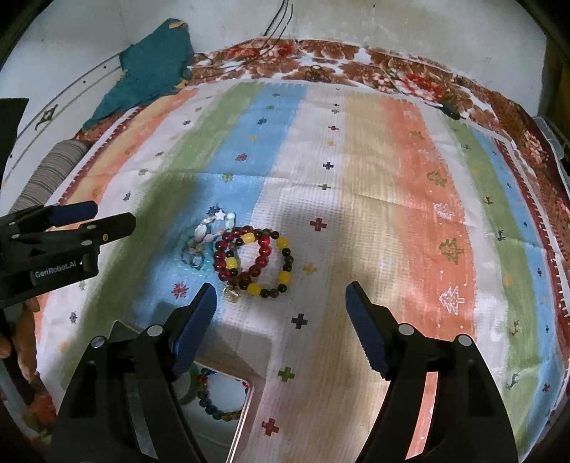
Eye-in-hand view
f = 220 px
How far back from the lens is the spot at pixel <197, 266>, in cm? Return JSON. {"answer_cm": 24.5}
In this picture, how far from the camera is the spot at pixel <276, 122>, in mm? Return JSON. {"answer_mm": 392}
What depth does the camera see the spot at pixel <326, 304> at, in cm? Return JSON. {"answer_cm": 21.2}
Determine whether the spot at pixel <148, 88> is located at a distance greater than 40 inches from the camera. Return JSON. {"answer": false}
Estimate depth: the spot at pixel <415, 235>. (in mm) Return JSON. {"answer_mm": 246}
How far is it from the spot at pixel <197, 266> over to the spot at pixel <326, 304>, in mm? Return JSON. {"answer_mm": 153}
